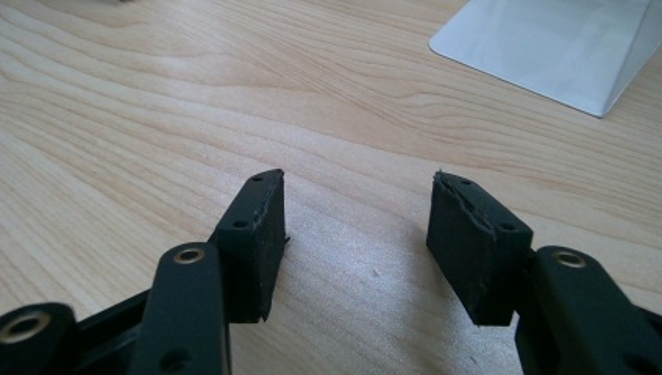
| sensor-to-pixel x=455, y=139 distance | 5 in |
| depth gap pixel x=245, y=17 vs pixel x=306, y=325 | 4 in |
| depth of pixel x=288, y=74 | 6 in |
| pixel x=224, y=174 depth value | 5 in |
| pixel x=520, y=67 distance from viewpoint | 6 in |
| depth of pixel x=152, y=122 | 5 in |
